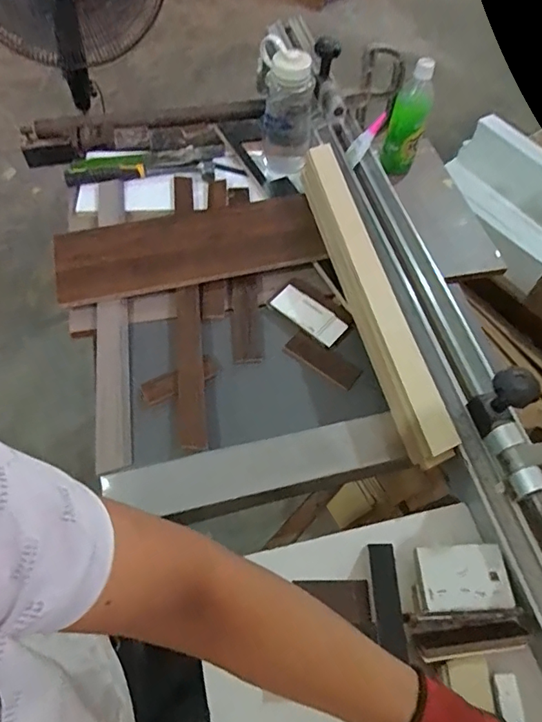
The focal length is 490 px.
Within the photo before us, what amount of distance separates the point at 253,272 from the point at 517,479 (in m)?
0.49

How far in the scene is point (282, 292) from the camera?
78.4cm

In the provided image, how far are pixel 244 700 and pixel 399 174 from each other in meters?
0.90

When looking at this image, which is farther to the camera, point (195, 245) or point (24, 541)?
point (195, 245)

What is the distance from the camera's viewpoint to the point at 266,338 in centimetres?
76.8

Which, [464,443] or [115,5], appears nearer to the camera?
[464,443]

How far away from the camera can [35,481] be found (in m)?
0.23

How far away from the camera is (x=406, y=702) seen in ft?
1.18

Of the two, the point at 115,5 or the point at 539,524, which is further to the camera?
the point at 115,5

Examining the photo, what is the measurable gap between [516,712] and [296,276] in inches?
24.38

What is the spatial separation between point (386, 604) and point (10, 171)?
245.5 centimetres

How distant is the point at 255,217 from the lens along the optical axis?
855mm

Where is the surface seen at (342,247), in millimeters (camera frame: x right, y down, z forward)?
(117, -186, 802)

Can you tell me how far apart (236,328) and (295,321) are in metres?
0.09

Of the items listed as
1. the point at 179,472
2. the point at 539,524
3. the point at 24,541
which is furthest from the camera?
the point at 179,472

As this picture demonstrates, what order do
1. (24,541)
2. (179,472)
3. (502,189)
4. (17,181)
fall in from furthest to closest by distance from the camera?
(17,181)
(502,189)
(179,472)
(24,541)

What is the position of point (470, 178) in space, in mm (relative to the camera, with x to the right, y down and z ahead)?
(720, -661, 1763)

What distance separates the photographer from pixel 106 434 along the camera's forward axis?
26.94 inches

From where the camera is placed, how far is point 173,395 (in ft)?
2.33

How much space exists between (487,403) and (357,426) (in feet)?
0.55

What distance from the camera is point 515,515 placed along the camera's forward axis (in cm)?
54.5

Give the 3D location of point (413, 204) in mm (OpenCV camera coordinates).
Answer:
(276, -305, 947)

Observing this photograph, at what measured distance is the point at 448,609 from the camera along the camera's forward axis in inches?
19.85
